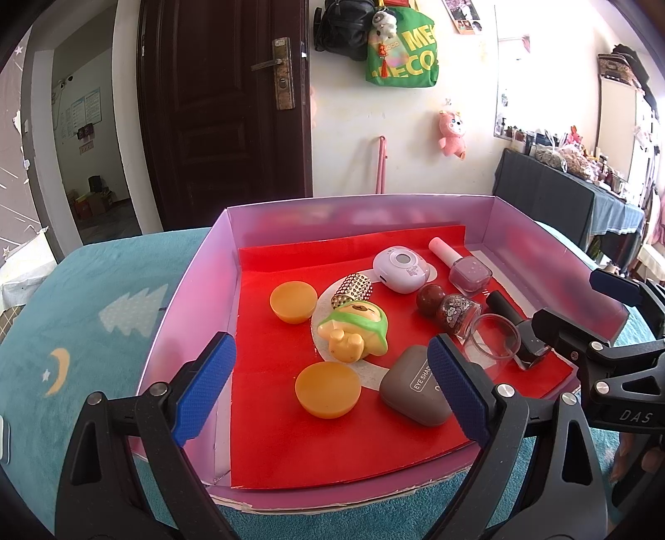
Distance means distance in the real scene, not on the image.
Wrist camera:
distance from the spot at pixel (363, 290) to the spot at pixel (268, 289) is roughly 8.7 cm
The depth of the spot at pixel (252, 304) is 21.1 cm.
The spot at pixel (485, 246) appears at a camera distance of 29.0 cm.
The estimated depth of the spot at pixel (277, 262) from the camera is 24.2 cm.
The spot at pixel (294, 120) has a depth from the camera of 73.4 cm.
